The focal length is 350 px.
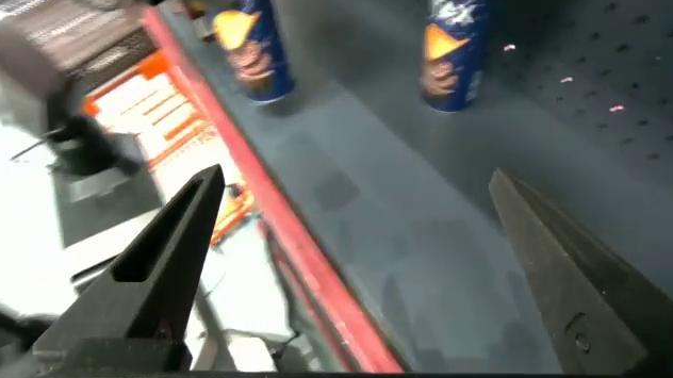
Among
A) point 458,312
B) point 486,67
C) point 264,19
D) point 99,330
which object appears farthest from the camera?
point 486,67

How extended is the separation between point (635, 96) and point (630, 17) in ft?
0.224

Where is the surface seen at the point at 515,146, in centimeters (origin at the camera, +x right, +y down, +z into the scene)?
(18.6, -4.4, 36.2)

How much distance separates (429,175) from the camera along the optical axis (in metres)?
0.356

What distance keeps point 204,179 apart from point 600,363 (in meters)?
0.112

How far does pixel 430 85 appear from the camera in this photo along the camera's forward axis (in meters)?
0.372

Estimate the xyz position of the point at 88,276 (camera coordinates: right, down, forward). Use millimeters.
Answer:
(-316, 112, 440)

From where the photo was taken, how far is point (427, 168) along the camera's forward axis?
36.1cm

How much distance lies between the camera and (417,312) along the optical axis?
0.940 feet

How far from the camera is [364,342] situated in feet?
0.951

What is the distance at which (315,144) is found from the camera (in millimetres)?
398

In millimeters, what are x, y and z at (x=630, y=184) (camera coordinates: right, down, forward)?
(273, -4, 321)

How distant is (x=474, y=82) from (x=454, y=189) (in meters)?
0.118

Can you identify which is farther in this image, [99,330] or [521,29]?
[521,29]

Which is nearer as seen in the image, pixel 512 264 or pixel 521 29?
pixel 512 264

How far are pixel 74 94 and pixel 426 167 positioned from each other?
0.488 metres

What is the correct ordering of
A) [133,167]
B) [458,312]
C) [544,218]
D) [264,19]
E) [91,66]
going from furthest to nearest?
[91,66] > [133,167] > [264,19] > [458,312] > [544,218]

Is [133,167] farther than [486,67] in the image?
Yes

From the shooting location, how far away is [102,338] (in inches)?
2.46

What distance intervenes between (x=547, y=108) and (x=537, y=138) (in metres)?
0.045

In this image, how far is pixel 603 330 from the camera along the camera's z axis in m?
0.072

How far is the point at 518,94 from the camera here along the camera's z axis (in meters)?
0.400

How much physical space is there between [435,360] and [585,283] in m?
0.220
